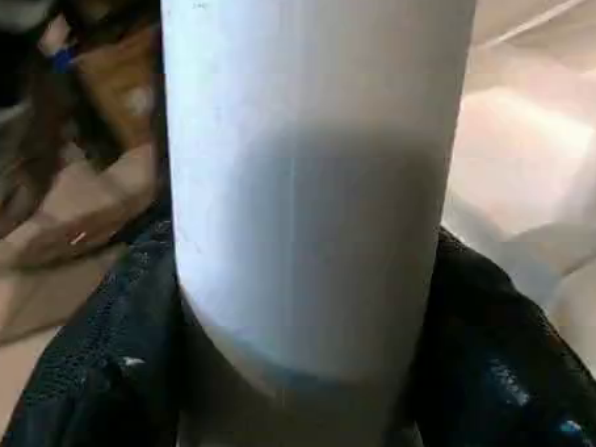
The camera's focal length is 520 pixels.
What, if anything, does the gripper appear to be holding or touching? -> The black gripper fingers appear to be holding the white cylindrical object between them.
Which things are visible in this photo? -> The photo shows a white cylindrical object, black textured gripper fingers, blurred brown items on the left and a pale, creased surface on the right.
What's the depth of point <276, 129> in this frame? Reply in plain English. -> Somewhere near 60 mm.
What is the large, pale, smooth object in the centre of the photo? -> A white cylinder, resembling a tube.
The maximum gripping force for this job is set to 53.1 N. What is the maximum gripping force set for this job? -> The maximum gripping force is set to 53.1 N.
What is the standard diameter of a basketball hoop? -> A standard basketball hoop has an inside diameter of 18 inches, or about 45.7 centimetres.
